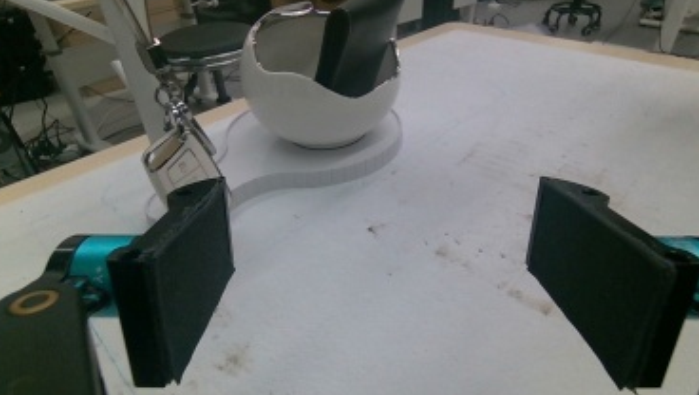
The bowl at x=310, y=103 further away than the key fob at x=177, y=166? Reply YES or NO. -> YES
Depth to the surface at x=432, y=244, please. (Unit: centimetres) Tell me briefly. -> 27.9 centimeters, roughly.
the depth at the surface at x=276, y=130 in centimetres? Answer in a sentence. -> It's 33.6 centimeters away.
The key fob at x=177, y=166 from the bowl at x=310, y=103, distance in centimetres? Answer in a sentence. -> That's roughly 10.6 centimeters.
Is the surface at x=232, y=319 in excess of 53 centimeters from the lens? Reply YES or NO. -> NO
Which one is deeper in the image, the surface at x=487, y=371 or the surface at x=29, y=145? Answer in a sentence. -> I'd go with the surface at x=29, y=145.
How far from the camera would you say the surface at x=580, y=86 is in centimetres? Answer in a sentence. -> The depth is 48.6 centimeters.
